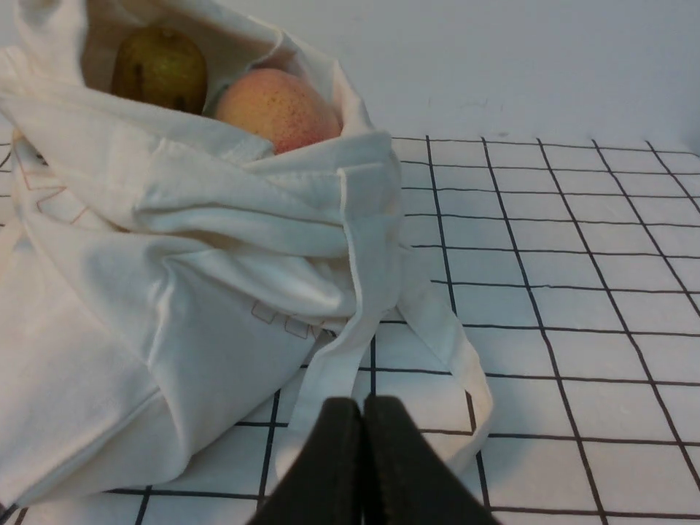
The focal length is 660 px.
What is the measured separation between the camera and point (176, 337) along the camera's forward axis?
0.232 metres

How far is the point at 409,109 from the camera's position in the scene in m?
0.562

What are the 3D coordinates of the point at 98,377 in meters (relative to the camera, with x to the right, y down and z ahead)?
(-0.087, 0.040, 0.225)

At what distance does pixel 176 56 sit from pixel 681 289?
32.7 cm

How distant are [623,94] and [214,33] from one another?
1.206ft

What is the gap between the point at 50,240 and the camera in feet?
0.750

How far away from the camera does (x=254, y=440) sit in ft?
0.970

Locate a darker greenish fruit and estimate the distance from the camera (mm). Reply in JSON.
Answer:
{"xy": [159, 67], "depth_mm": 330}

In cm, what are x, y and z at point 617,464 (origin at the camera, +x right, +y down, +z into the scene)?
(12.0, 9.1, 30.1)

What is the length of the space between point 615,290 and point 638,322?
3.0 centimetres

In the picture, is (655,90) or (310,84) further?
(655,90)

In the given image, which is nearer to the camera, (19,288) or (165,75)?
(19,288)

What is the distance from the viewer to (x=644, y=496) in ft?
0.948

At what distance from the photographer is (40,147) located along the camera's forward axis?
241mm

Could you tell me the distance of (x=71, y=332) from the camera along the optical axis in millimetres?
229

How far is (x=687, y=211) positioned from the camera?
0.497 meters

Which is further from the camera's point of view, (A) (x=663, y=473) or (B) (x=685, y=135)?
(B) (x=685, y=135)
